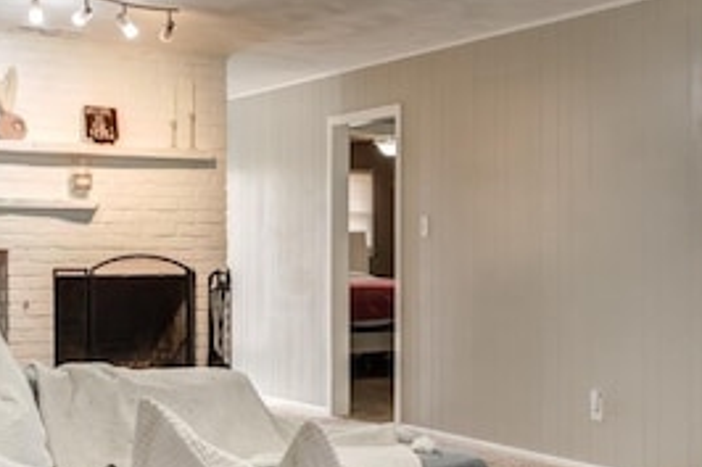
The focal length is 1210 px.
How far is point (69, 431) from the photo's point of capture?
13.2 feet

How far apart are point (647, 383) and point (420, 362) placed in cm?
191

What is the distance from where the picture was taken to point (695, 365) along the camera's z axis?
17.5ft

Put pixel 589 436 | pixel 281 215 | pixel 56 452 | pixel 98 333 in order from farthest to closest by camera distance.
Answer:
pixel 281 215
pixel 98 333
pixel 589 436
pixel 56 452

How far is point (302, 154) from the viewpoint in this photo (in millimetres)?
8417

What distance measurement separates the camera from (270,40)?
684 centimetres

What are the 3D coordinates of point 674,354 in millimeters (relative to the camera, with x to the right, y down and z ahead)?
(1483, 557, 5448)

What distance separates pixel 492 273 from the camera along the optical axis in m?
6.60

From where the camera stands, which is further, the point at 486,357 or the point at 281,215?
the point at 281,215

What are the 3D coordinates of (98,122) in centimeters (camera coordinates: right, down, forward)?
(-142, -63, 710)

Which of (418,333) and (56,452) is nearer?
(56,452)

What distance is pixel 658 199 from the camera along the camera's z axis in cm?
553

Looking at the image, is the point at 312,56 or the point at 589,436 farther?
the point at 312,56

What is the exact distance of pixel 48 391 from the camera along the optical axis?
410 cm

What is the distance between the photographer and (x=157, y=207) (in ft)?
23.8

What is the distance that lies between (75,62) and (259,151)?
2.17 meters

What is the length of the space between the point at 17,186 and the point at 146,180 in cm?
73

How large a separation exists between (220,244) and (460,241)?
152 cm

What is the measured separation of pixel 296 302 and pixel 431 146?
1.90m

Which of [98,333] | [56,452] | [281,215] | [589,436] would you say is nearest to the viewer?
[56,452]

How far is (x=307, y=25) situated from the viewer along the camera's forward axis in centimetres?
637

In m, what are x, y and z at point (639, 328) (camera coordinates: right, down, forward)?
(1.37, 0.45, 5.64)

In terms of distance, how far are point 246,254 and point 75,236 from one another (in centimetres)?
227
